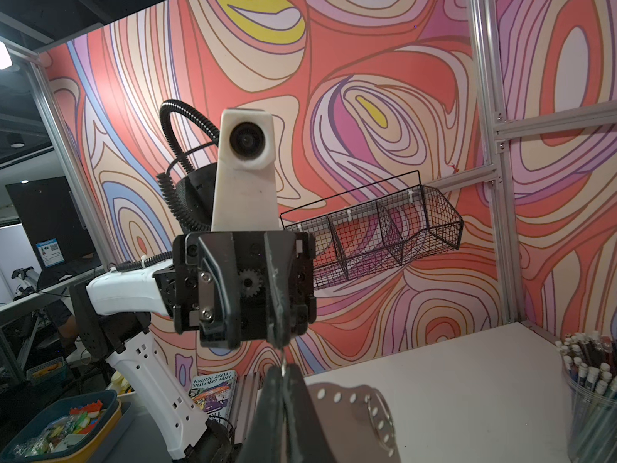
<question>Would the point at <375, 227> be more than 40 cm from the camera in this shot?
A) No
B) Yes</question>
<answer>B</answer>
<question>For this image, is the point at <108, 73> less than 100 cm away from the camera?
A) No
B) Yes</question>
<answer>B</answer>
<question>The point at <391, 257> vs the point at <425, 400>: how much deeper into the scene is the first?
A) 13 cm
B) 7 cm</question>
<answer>A</answer>
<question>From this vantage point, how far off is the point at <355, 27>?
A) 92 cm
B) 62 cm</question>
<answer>B</answer>
